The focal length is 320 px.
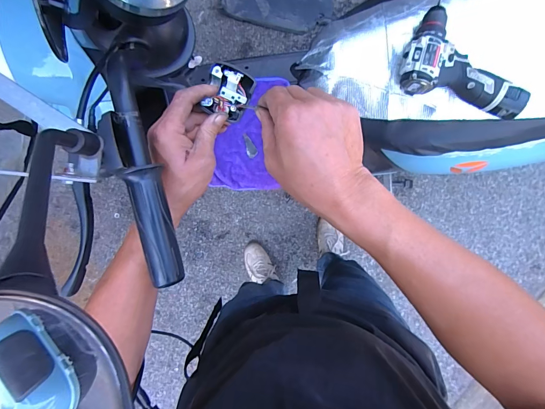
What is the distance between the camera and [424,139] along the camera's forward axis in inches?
24.69

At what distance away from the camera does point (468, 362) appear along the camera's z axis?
27.0 centimetres

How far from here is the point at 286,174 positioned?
27.6 cm

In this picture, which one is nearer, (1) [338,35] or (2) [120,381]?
(2) [120,381]

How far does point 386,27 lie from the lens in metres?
0.566

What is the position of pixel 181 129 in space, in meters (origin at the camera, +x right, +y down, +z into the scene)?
(-0.096, -0.078, 0.324)

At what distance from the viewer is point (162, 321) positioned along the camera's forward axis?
4.378ft

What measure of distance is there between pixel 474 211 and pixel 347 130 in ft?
4.335

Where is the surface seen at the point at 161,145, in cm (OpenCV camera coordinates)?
(-11.3, -6.0, 31.6)

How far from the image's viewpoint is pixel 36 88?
1.540ft

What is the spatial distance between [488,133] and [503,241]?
97.9 centimetres

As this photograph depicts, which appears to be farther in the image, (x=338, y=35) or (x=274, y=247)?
(x=274, y=247)

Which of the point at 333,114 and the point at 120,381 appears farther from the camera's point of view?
the point at 333,114

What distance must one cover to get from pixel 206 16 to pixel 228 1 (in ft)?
0.358

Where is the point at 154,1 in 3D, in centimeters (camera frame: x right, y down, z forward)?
(-12.9, -22.1, 33.0)

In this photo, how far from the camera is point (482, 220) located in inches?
53.06

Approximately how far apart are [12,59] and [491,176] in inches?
61.72

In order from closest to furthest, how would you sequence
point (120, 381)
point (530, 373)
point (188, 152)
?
point (120, 381) → point (530, 373) → point (188, 152)

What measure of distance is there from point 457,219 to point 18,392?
1440mm

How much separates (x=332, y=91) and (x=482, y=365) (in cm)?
48.4

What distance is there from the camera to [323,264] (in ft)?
3.920

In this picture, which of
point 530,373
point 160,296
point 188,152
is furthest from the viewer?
point 160,296

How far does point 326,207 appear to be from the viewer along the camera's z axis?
27.1 centimetres
